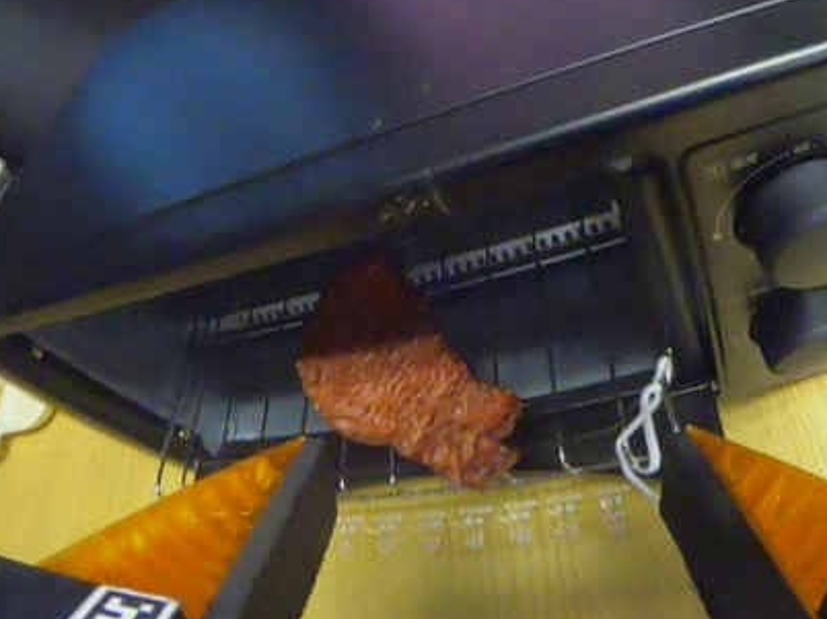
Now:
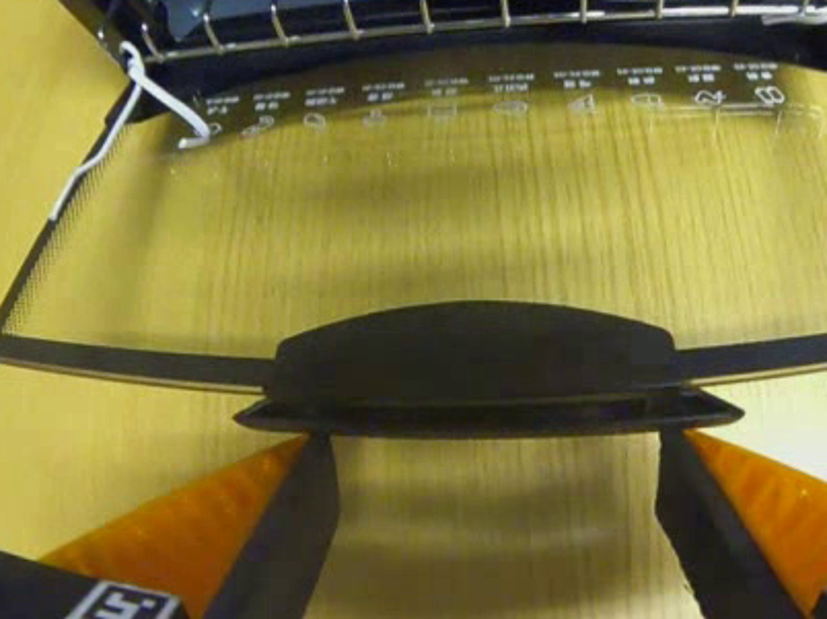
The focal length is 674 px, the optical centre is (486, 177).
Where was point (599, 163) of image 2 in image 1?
[534, 543]
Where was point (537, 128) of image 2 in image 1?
[480, 512]
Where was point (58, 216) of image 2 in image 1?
hidden
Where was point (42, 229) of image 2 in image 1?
hidden
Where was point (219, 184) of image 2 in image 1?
hidden
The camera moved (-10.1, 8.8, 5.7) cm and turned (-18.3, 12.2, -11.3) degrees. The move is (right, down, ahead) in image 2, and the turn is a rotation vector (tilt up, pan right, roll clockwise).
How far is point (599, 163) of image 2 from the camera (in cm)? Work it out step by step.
In image 1: (534, 543)
Lens distortion: too large to triangulate
Depth by eye ≈ 22.2 cm
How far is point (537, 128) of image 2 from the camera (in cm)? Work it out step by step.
In image 1: (480, 512)
Lens distortion: too large to triangulate
Depth by eye ≈ 23.0 cm
